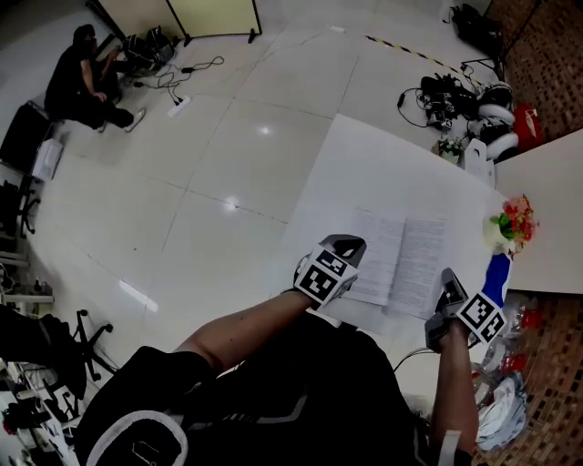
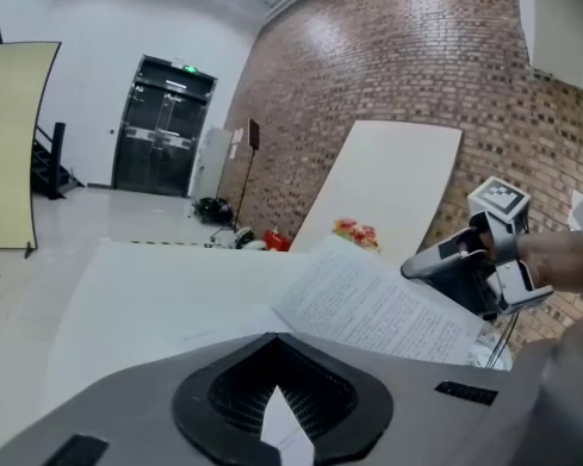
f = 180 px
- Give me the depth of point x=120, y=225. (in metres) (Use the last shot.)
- About 1.80 m.
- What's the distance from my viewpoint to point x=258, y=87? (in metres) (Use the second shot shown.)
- About 3.06 m.
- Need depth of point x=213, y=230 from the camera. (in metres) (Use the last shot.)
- About 2.77 m.
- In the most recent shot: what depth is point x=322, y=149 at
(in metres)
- About 1.82 m.
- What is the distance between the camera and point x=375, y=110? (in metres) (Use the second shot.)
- About 1.40 m.
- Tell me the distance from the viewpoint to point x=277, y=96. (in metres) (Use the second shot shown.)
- About 2.54 m.
